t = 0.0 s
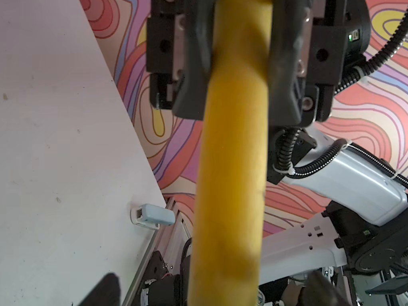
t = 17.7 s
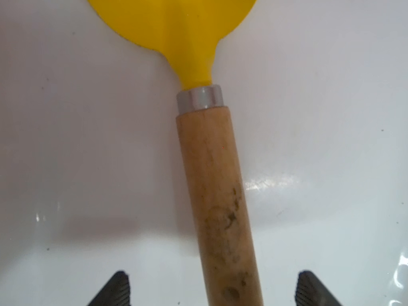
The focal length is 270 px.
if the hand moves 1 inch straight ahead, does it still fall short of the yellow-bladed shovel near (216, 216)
No
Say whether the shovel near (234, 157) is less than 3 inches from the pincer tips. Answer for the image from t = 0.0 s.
Yes
